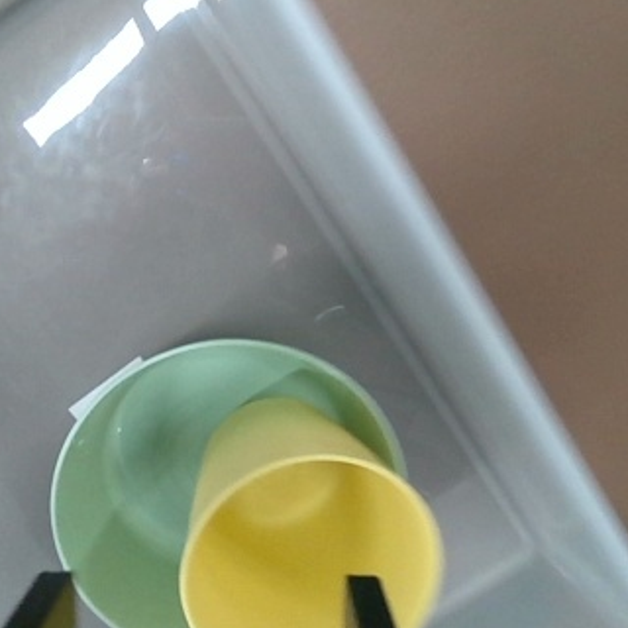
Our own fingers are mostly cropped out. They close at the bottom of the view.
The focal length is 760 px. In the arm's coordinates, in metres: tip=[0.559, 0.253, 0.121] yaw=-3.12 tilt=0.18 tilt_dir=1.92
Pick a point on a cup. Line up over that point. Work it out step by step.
Cup: at (297, 511)
Spot straight below the gripper: (209, 489)
Gap right in the image ~ 0.032 m
Gap up in the image ~ -0.043 m
Image right, in the arm's axes = (cos(yaw), sin(yaw)) = (cos(-3.12), sin(-3.12)) = (-1.000, -0.022)
Image up, in the arm's axes = (-sin(yaw), cos(yaw)) = (0.022, -1.000)
Move = gap right * image right + gap up * image up = 0.032 * (-1.000, -0.022) + (-0.043) * (0.022, -1.000) = (-0.033, 0.042) m
Goal = tip + move = (0.559, 0.253) + (-0.033, 0.042) = (0.526, 0.295) m
Length of the move = sqrt((-0.033)**2 + 0.042**2) = 0.053 m
Already lined up (within 0.02 m)? 0.053 >= 0.02, so no
